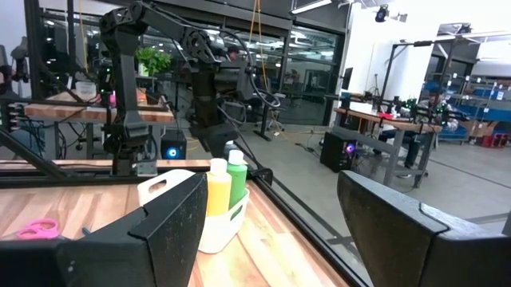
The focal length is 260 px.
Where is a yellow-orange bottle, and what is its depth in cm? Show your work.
Location: (219, 178)
Edges: (219, 159), (219, 214)
Apparent size = 214 − 159 = 55 px
Actual size ≈ 9.6 cm
Depth = focal length × actual size ÷ apparent size = 260 × 9.6 ÷ 55 = 45.4 cm
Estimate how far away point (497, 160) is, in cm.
507.8
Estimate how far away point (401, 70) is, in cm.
460.2
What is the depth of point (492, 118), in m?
5.37
